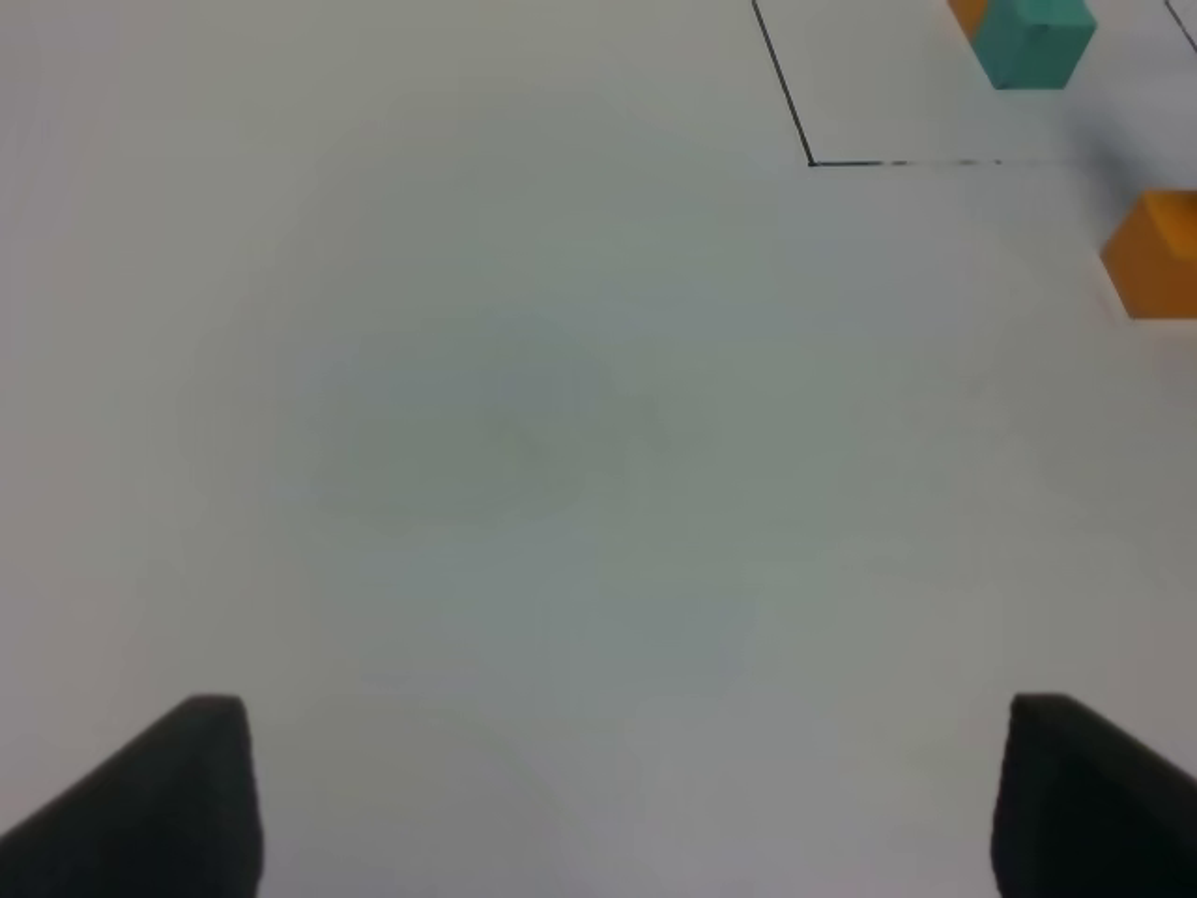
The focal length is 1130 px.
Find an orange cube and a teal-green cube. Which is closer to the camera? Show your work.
Orange cube: at (1149, 257), depth ≈ 48.2 cm
Teal-green cube: at (1029, 42), depth ≈ 55.0 cm
Comparison: 48.2 < 55.0
Closer to the camera: orange cube
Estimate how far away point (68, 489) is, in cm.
39.0
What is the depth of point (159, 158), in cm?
48.1
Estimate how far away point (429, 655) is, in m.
0.371
